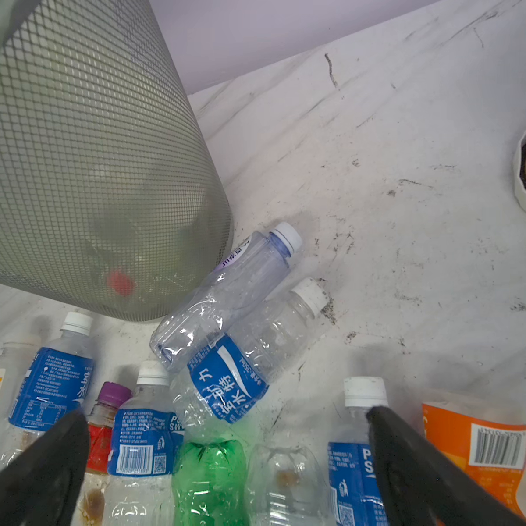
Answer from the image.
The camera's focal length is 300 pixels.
Quick one: down or up in the image to get the gripper lined up with the green plastic bottle at pixel (210, 474)?
down
is the white-capped bottle at pixel (250, 272) down or up from the green plastic bottle at pixel (210, 474) in the photo? one word answer
up
Give the sideways direction in the photo in which the white-capped bottle at pixel (250, 272) must be moved to align with the gripper.
left
Does a forward translation of 4 centimeters carry the gripper's fingertips past the point level with the green plastic bottle at pixel (210, 474)? Return a boolean.
false
